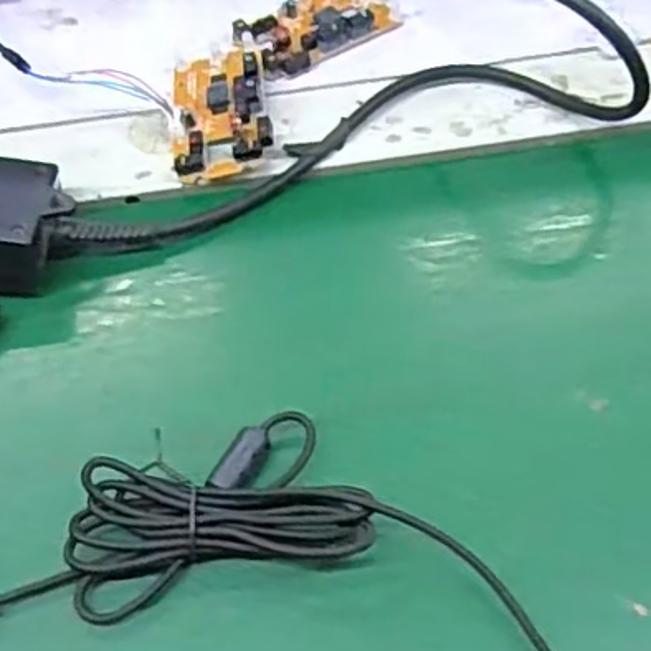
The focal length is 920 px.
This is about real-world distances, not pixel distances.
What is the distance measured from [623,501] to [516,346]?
0.229 feet

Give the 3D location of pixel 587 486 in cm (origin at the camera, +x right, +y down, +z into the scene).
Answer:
(9.0, 5.6, 32.5)

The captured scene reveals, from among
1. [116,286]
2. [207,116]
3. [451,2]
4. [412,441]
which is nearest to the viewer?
[412,441]

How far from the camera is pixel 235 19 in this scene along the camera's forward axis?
45.6cm

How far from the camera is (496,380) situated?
0.349m

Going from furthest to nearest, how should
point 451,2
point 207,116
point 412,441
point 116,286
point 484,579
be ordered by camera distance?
point 451,2 → point 207,116 → point 116,286 → point 412,441 → point 484,579

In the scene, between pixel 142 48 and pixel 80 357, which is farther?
pixel 142 48

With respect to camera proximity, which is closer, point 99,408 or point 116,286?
point 99,408

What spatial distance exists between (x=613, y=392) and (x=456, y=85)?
16.8 centimetres

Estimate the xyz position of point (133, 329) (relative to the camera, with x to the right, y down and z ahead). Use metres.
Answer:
(-0.078, 0.002, 0.369)

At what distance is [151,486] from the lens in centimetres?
31.3

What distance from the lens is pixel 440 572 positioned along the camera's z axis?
30.3cm

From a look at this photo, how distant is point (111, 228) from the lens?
1.247ft

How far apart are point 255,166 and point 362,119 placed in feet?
0.183

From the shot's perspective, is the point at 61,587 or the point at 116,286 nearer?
the point at 61,587

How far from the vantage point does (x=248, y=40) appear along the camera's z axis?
436 millimetres

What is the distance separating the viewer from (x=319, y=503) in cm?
31.0

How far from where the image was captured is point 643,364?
349 millimetres

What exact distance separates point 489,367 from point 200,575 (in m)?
0.132

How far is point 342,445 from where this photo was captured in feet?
1.088

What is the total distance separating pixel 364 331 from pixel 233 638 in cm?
12.9

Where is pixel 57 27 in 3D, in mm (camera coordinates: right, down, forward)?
(-138, -153, 464)

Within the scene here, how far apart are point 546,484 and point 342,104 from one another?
20.4 cm
